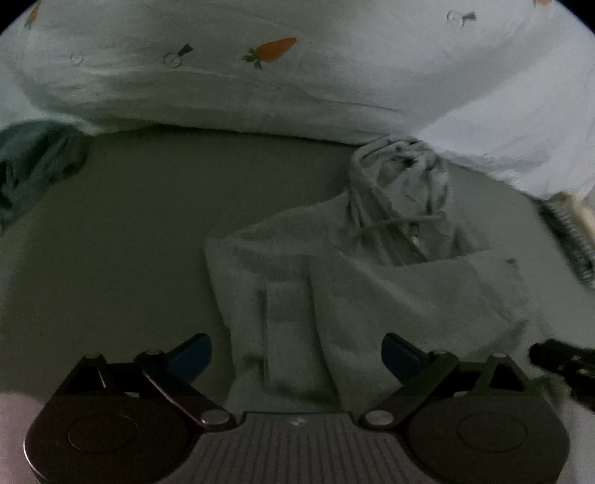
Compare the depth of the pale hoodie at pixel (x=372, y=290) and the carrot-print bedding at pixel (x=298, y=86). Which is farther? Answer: The carrot-print bedding is further.
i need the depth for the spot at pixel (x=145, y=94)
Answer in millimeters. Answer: It's 320 millimeters away.
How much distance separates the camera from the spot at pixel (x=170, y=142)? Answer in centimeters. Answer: Looks like 37.4 centimeters.
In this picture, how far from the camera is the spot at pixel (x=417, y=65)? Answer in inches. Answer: Estimated at 11.6 inches.
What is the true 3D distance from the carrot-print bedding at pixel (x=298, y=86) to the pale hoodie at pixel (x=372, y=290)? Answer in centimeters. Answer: About 30.4 centimeters, straight-line.
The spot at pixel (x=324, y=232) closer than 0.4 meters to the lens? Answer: yes
